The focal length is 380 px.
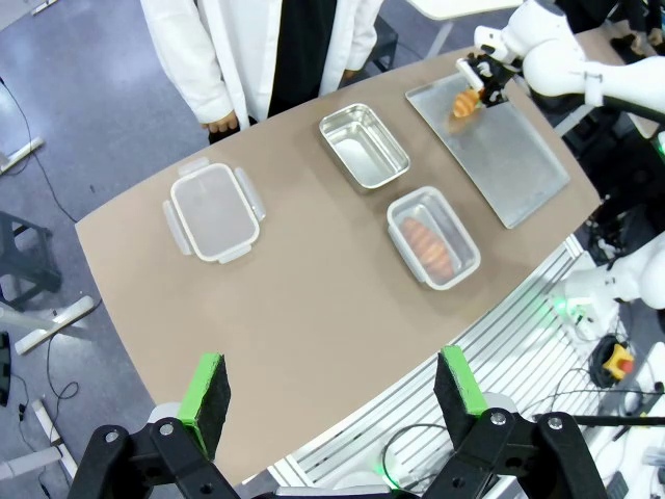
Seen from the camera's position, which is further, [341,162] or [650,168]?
[650,168]

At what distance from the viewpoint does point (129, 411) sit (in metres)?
1.359

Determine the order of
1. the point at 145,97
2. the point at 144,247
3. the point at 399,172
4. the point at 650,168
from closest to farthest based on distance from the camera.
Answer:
the point at 144,247, the point at 399,172, the point at 650,168, the point at 145,97

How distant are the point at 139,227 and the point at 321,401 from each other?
479mm

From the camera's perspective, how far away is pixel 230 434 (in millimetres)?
597

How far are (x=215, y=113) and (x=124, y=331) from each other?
0.469 metres

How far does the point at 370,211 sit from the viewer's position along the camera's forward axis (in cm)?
75.5

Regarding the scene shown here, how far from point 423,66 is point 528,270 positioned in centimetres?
59.1

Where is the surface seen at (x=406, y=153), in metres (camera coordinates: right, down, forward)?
(0.166, -0.227, 0.810)

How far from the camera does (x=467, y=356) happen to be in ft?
2.782

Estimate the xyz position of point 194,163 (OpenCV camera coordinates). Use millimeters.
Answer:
(-281, -187, 723)

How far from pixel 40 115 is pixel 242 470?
2.216 m

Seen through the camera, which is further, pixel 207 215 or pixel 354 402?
pixel 207 215

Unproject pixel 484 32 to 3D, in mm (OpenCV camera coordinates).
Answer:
(322, -469, 654)

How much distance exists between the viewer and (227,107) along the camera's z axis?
2.375 ft

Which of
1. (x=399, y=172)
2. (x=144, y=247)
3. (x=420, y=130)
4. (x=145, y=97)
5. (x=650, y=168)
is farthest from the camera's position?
(x=145, y=97)

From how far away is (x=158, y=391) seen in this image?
0.599 metres

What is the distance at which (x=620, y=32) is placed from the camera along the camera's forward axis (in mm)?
1537

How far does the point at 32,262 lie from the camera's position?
1239 millimetres

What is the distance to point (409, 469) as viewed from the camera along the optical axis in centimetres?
74.7

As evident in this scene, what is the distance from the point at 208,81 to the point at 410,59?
1.827 m

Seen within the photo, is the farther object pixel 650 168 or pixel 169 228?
pixel 650 168

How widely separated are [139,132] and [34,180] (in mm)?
655
